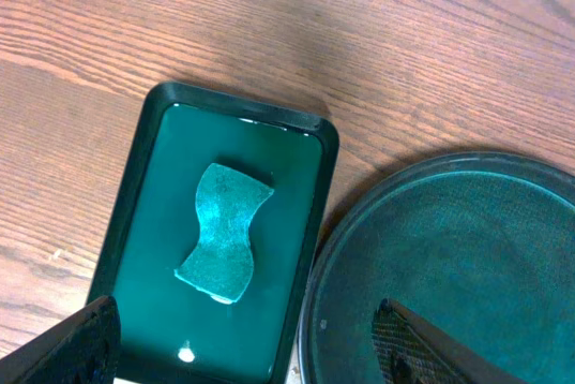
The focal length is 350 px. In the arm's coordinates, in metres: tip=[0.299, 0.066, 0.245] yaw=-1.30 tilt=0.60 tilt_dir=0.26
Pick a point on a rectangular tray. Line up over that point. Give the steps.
Rectangular tray: pixel (244, 349)
Going straight down, the gripper lands at: (242, 266)
Error right in the picture ≈ 0.002 m
Error up in the picture ≈ -0.082 m
Picture right, in the arm's axes = (cos(yaw), sin(yaw)) = (cos(-1.30), sin(-1.30)) = (0.267, -0.964)
Picture up, in the arm's axes = (-sin(yaw), cos(yaw)) = (0.964, 0.267)
Move = error right × picture right + error up × picture up = 0.002 × (0.267, -0.964) + (-0.082) × (0.964, 0.267) = (-0.079, -0.024) m
New position = tip + move = (0.299, 0.066) + (-0.079, -0.024) = (0.220, 0.042) m
Distance to move = √((-0.079)² + (-0.024)²) = 0.083 m
Lined up to begin with (within 0.02 m)? 0.083 ≥ 0.02, so no
